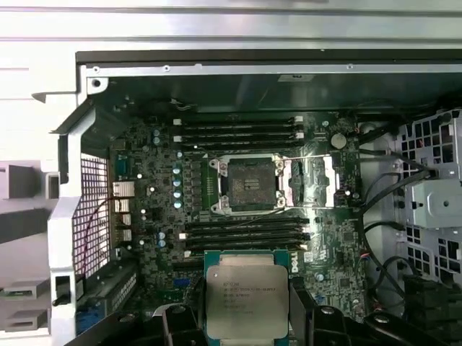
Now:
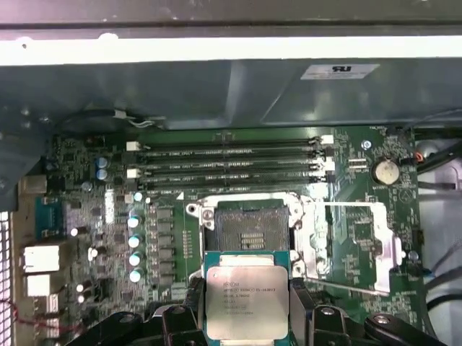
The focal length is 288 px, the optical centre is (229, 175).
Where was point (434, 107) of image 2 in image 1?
[360, 98]
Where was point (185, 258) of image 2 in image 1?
[208, 195]
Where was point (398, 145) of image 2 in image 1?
[346, 124]
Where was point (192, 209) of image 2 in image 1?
[213, 163]
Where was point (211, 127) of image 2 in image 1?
[226, 111]
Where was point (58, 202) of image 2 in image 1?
[127, 159]
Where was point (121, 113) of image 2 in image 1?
[174, 100]
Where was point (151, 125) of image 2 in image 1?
[189, 109]
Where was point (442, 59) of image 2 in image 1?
[332, 74]
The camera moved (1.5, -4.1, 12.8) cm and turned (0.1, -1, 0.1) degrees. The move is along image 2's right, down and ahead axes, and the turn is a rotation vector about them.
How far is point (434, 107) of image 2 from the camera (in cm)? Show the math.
Same point in image 1: (360, 98)
Lens distortion: small
Corrected for the turn = (360, 98) rotated by (-0.1, 1, -0.1) degrees = (366, 98)
Shift in x = 366 − 434 = -68 px
Pixels from centre = 366 − 229 = 137 px
Depth = (focal length × move right − pixels from centre × move ahead) ÷ shift = (288 × 1.5 − 137 × 12.8) ÷ (-68) = (432 − 1753.6) ÷ (-68) = -1321.6 ÷ (-68) = 19.4 cm
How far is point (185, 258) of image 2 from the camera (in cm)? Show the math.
Same point in image 1: (208, 195)
Lens distortion: small
Corrected for the turn = (208, 195) rotated by (-0.1, 1, -0.1) degrees = (213, 196)
Shift in y = 196 − 258 = -62 px
Pixels from centre = 196 − 175 = 21 px
Depth = (focal length × move down − pixels from centre × move ahead) ÷ shift = (288 × (-4.1) − 21 × 12.8) ÷ (-62) = (-1180.8 − 268.8) ÷ (-62) = -1449.6 ÷ (-62) = 23.4 cm
